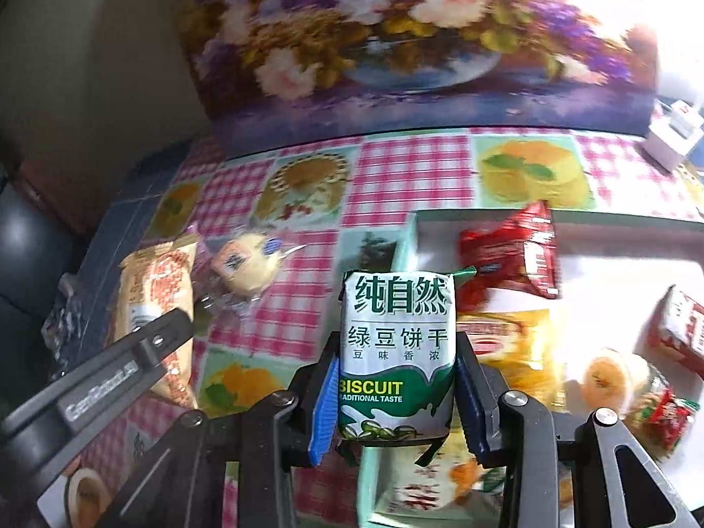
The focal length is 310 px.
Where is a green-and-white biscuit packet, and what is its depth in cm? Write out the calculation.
Position in the image: (398, 320)
Edge pixels: (340, 356), (454, 358)
Apparent size = sqrt((454 - 340)**2 + (358 - 356)**2) = 114 px
True size ~ 3.7 cm
Distance from the camera = focal length * true size / apparent size = 310 * 3.7 / 114 = 10.1 cm
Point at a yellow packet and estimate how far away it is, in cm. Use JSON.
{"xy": [154, 281], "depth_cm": 13.2}
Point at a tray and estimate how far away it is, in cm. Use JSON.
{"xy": [620, 263], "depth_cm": 20.6}
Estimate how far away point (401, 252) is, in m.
0.227
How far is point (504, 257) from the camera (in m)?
0.182
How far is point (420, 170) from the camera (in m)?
0.306
